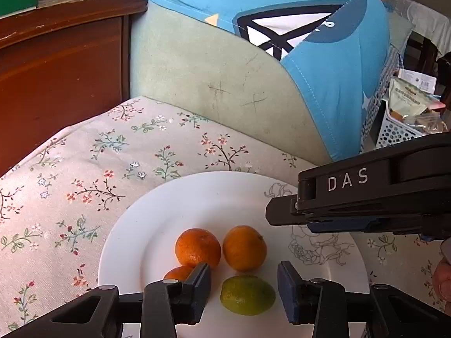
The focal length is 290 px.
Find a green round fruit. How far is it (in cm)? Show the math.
Position in the image: (248, 296)
Opposite edges: (247, 274), (247, 315)
Size in pixels = 315 - 274 = 41 px
Real size ≈ 2.7 cm
Depth = focal length * real size / size in pixels = 290 * 2.7 / 41 = 19.1 cm
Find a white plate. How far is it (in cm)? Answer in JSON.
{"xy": [216, 202], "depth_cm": 25.8}
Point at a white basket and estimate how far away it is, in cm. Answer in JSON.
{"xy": [393, 132], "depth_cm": 104.0}
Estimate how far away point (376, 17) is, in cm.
21.8
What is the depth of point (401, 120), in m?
0.99
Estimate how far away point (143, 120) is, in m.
0.34
